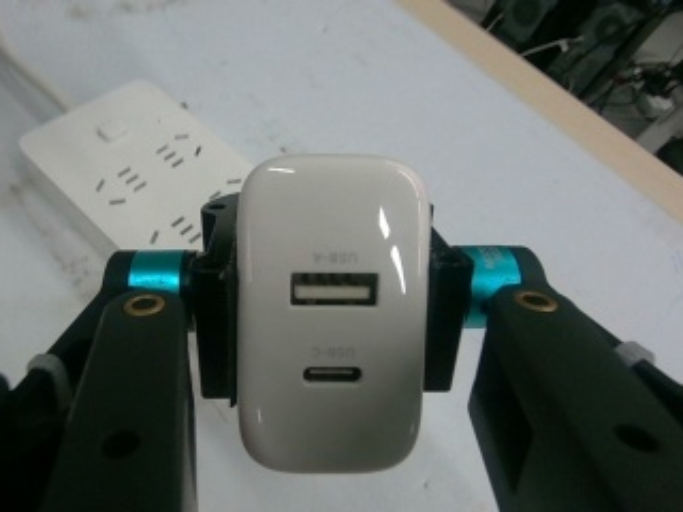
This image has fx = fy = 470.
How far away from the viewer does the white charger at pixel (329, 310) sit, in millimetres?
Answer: around 78 mm
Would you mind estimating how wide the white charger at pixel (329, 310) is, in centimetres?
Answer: around 3.2 cm
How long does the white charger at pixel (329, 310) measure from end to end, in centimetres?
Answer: around 5.5 cm
